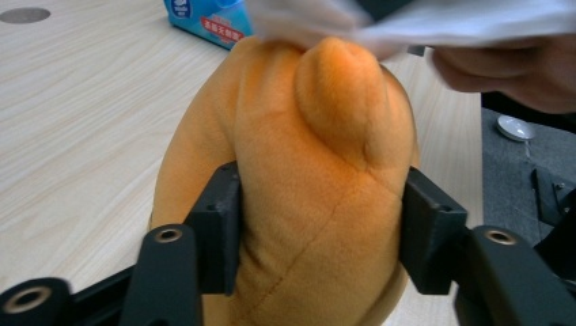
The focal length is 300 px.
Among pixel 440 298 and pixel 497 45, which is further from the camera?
pixel 440 298

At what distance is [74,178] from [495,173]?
1.394 m

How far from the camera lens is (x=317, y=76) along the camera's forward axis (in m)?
0.075

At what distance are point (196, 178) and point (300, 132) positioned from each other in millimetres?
46

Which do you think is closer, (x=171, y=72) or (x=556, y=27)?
(x=556, y=27)

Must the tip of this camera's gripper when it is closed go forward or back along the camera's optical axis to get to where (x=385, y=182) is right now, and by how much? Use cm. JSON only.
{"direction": "back", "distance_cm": 3.6}

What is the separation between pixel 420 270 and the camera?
76 mm

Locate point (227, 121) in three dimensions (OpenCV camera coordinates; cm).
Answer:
(-1.9, -1.3, 9.4)

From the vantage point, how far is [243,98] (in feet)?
0.283

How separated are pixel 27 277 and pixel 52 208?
4.3 cm

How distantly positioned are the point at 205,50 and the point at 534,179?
1.382 meters

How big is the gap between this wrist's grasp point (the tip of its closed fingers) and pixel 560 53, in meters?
0.127

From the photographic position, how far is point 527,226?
3.348 feet

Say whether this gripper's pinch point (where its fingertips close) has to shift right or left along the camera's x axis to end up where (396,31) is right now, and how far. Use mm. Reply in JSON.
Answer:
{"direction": "right", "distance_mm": 23}

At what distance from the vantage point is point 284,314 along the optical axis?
0.260 ft

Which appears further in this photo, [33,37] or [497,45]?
[33,37]

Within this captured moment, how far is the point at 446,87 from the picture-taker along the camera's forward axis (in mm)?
330

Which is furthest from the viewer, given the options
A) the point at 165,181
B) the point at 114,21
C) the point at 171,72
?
the point at 114,21

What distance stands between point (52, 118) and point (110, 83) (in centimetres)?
5.9

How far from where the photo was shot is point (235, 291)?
0.084 m

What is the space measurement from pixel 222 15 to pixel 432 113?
23.7 centimetres

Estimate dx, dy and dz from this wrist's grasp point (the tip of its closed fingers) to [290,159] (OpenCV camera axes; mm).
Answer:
(-9, -8, -37)

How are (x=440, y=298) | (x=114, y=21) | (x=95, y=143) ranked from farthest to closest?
(x=114, y=21) → (x=95, y=143) → (x=440, y=298)

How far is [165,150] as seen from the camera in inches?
8.69

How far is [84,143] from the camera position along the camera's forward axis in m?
0.217

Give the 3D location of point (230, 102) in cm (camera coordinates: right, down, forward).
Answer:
(-1.8, -1.9, 9.4)

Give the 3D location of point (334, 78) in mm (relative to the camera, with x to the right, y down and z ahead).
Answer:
(11, -21, 72)
